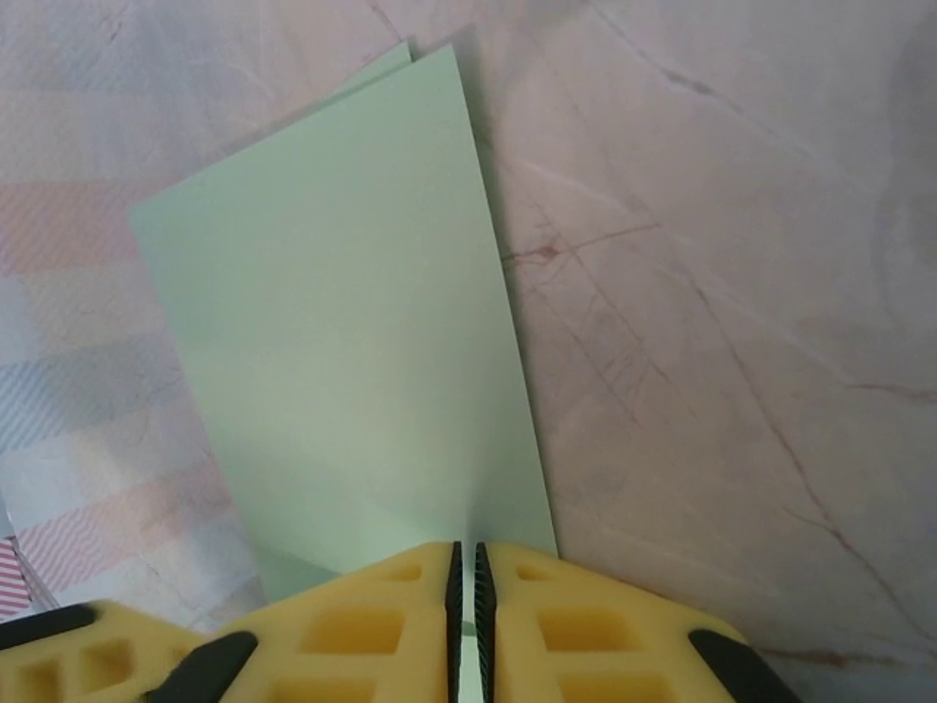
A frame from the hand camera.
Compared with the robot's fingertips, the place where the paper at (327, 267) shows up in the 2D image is higher.
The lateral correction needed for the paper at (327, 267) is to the left.
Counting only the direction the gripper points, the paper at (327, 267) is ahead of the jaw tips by 27 mm.
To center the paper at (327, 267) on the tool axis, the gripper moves 25 mm to the left and 42 mm up.
